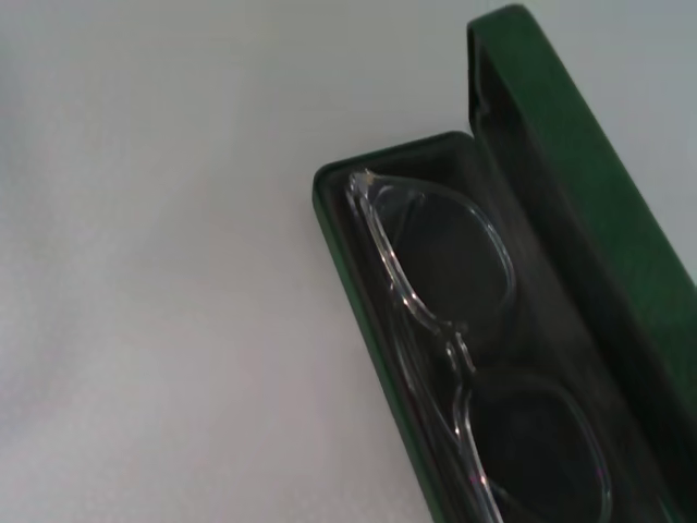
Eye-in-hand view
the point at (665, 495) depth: 19.1 cm.
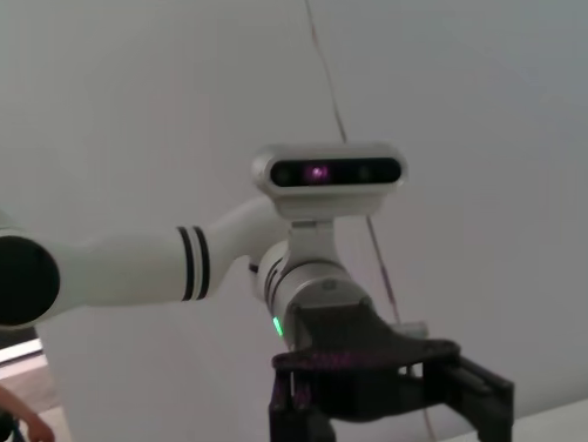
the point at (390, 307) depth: 81.6 cm.
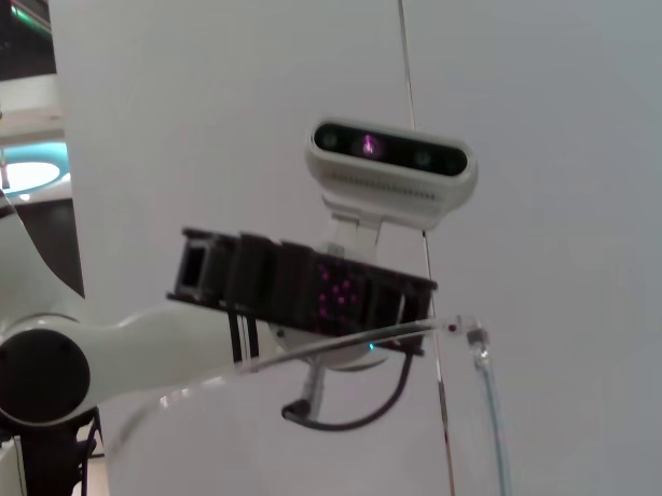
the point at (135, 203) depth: 73.8 cm.
